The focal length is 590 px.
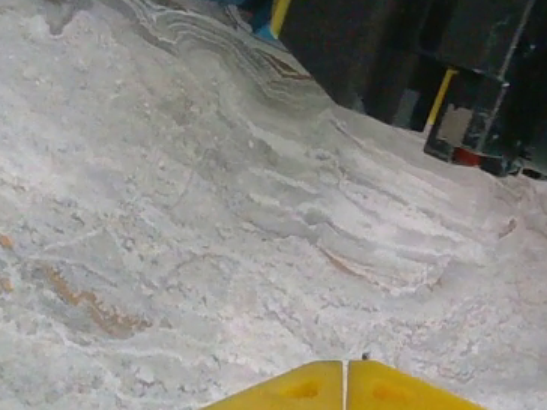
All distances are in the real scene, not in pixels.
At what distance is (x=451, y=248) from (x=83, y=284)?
0.586ft

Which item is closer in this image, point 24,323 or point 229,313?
point 24,323

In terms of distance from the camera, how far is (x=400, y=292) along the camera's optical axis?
249mm

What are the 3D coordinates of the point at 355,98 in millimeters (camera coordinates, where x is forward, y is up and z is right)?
(157, 29, 22)

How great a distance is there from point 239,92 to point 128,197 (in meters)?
0.06

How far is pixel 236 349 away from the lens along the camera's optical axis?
19.3 centimetres

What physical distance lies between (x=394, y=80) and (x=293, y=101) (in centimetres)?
8.2

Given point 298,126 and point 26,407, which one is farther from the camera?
point 298,126

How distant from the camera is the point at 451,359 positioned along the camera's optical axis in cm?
26.2

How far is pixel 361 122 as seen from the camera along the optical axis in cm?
25.6

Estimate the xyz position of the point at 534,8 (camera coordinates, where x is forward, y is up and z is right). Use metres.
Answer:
(0.125, 0.044, 0.059)

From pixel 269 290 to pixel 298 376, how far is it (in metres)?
0.12

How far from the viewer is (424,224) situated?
0.886ft

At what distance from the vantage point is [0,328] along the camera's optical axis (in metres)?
0.15

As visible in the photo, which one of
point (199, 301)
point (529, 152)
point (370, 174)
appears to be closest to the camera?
point (529, 152)

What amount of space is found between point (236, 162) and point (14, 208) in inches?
2.93

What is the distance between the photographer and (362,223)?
24.3 cm

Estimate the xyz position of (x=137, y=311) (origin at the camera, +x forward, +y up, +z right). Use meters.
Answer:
(0.174, -0.030, -0.038)

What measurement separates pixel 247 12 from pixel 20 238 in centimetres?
12.0

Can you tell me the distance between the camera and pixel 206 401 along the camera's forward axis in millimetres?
182

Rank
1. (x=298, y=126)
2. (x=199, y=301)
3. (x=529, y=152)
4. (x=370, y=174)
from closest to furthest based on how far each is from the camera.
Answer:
(x=529, y=152), (x=199, y=301), (x=298, y=126), (x=370, y=174)

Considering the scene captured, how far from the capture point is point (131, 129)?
0.607 ft

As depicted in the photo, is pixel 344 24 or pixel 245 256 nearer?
pixel 344 24
